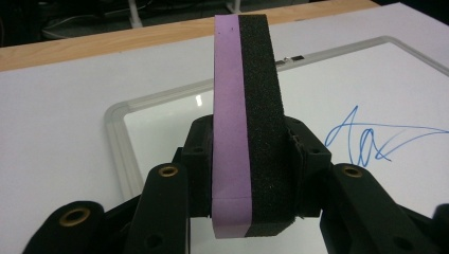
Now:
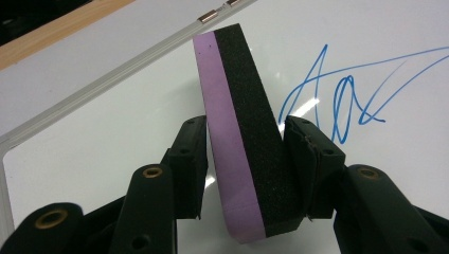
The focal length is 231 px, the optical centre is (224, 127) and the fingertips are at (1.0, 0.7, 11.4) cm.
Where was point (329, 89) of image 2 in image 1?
[358, 133]
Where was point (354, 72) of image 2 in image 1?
[374, 127]
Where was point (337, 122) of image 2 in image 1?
[362, 154]
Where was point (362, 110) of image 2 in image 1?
[378, 151]
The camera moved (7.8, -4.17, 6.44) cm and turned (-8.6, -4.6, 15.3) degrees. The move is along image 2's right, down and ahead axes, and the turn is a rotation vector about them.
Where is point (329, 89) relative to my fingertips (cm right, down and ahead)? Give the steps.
Same point in image 1: (358, 133)
Lens distortion: small
Corrected for the turn = (358, 133) rotated by (8.6, 4.6, -15.3) degrees = (379, 57)
Disparity in x = 379 − 329 = 50 px
Pixels from centre = 379 − 224 = 155 px
Depth = (focal length × move right − pixels from centre × move ahead) / disparity = (231 × 7.8 − 155 × 6.44) / 50 = (1801.8 − 998.2) / 50 = 803.6 / 50 = 16.1 cm
Right of the camera = (x − centre x) × depth / focal length = (329 − 224) × 16.1 / 231 = 7.3 cm
Down from the camera = (y − centre y) × depth / focal length = (89 − 127) × 16.1 / 231 = -2.6 cm
From the fingertips = (right, down, depth) − fingertips = (7.3, -2.6, 16.1) − (1.0, 0.7, 11.4) = (6.3, -3.3, 4.7) cm
Between the fingers? no
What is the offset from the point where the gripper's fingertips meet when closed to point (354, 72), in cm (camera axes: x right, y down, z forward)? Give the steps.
Same point in image 1: (374, 127)
Lens distortion: small
Corrected for the turn = (374, 127) rotated by (8.6, 4.6, -15.3) degrees = (395, 46)
Disparity in x = 395 − 354 = 41 px
Pixels from centre = 395 − 224 = 171 px
Depth = (focal length × move right − pixels from centre × move ahead) / disparity = (231 × 7.8 − 171 × 6.44) / 41 = (1801.8 − 1101.24) / 41 = 700.56 / 41 = 17.1 cm
Right of the camera = (x − centre x) × depth / focal length = (354 − 224) × 17.1 / 231 = 9.6 cm
Down from the camera = (y − centre y) × depth / focal length = (72 − 127) × 17.1 / 231 = -4.1 cm
From the fingertips = (right, down, depth) − fingertips = (9.6, -4.1, 17.1) − (1.0, 0.7, 11.4) = (8.6, -4.8, 5.7) cm
Between the fingers? no
